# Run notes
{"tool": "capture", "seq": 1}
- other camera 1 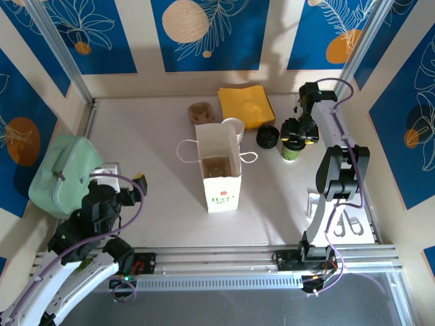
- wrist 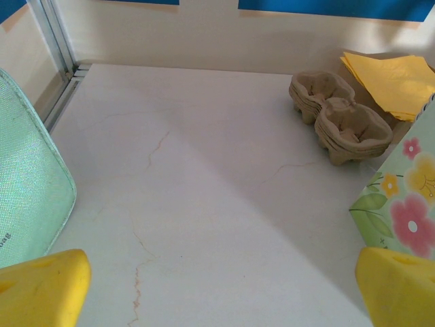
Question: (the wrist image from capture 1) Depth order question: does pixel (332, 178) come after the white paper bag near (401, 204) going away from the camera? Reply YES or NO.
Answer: YES.

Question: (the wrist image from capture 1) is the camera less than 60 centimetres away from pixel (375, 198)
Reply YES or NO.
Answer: YES.

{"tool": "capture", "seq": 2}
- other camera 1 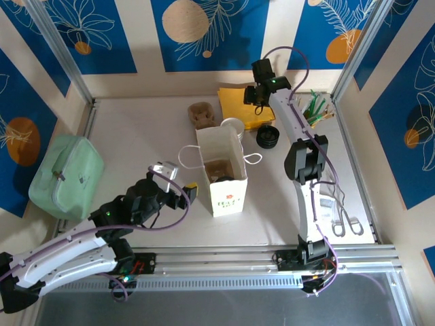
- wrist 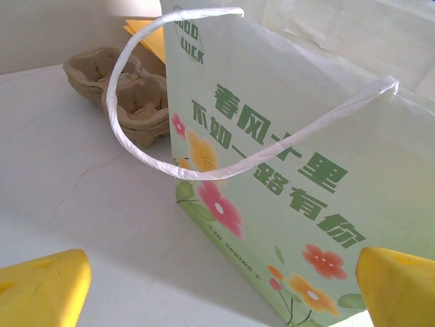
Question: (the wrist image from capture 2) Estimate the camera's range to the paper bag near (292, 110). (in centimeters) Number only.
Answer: 12.2

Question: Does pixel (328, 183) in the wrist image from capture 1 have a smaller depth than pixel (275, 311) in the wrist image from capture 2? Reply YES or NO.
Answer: NO.

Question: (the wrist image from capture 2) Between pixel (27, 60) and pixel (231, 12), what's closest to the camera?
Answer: pixel (231, 12)

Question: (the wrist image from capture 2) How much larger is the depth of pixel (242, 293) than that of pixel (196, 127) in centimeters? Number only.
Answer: 8.4

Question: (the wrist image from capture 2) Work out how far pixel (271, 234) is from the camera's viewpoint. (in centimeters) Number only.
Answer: 19.7

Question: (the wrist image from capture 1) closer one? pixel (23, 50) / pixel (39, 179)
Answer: pixel (39, 179)

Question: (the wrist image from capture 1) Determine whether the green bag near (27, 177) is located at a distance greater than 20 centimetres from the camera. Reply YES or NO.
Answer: YES.

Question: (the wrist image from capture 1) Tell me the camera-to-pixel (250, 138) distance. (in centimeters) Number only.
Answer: 49.1

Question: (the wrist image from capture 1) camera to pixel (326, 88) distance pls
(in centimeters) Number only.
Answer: 53.1

